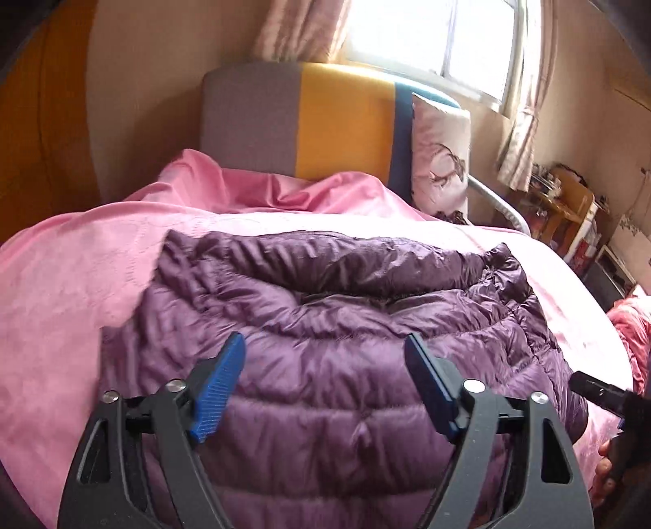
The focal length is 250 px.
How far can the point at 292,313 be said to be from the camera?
7.30 inches

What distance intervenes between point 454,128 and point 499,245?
0.837m

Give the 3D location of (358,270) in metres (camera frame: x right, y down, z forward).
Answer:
(0.029, 0.000, 0.222)

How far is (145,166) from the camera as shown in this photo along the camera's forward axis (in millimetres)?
984

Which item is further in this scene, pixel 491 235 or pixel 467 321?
pixel 491 235

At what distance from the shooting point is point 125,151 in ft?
2.959

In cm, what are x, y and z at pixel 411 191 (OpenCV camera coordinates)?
(36.8, -34.1, 100.0)

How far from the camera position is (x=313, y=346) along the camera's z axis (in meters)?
0.164

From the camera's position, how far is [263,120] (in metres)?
0.795

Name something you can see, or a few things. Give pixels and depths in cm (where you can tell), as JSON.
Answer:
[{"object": "pink bedspread", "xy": [61, 285]}, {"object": "headboard", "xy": [326, 122], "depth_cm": 84.5}]

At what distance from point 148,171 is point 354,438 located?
1443 mm

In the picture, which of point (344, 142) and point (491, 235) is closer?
point (491, 235)

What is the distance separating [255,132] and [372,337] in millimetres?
899

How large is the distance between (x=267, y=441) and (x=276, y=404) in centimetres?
2.4

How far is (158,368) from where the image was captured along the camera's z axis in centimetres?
13.1

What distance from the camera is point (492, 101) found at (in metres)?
1.138

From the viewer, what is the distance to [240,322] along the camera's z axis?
0.567 feet

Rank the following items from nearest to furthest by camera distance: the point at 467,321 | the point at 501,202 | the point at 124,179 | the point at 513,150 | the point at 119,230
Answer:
the point at 467,321
the point at 119,230
the point at 501,202
the point at 124,179
the point at 513,150
